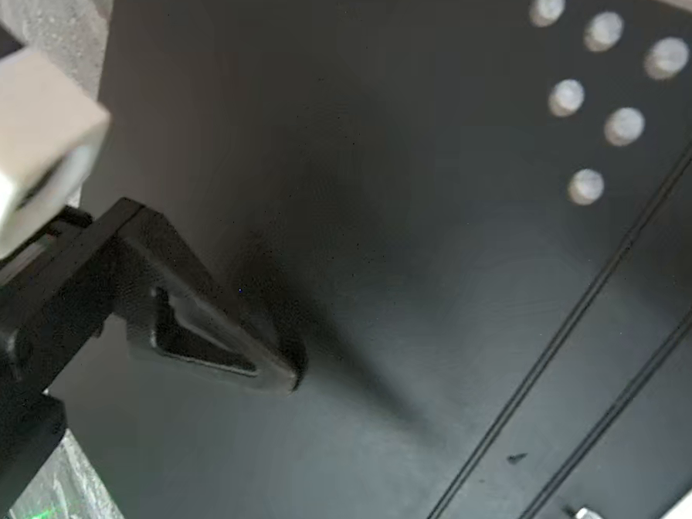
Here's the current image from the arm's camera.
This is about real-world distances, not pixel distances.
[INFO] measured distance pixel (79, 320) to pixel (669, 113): 17.3 centimetres
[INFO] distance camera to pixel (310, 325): 18.8 centimetres
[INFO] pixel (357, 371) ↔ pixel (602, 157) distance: 9.6 centimetres
